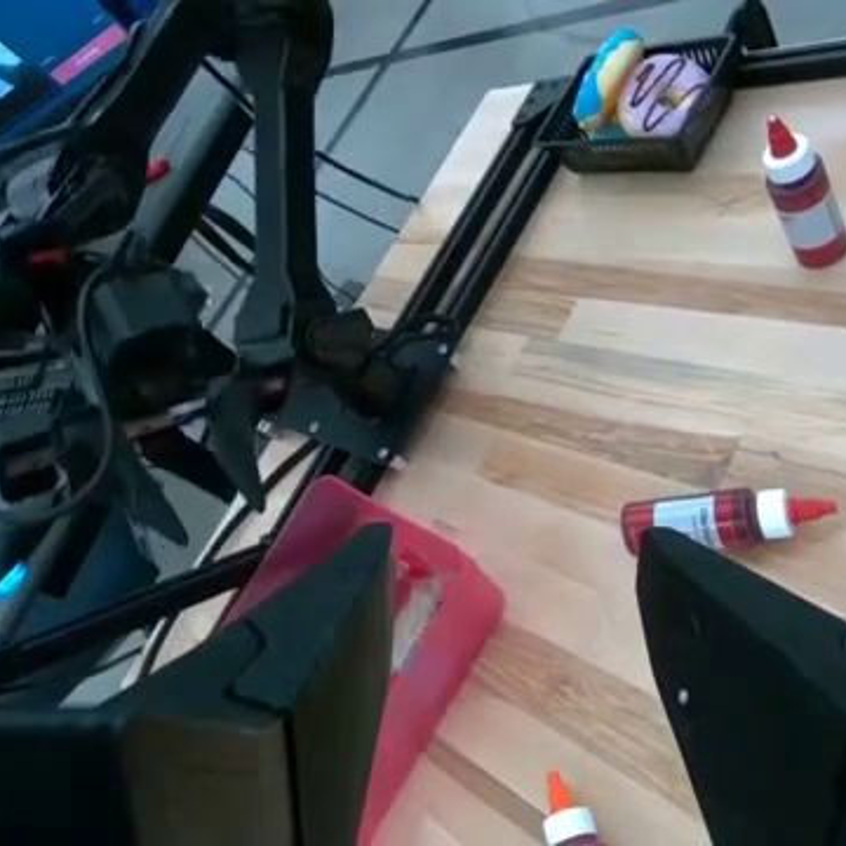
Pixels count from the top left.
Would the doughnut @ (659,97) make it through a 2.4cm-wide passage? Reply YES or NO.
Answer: NO.
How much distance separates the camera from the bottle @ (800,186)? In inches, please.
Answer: 18.5in.
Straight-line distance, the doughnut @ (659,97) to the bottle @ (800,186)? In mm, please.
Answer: 207mm.
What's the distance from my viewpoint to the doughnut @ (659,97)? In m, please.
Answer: 0.630m.
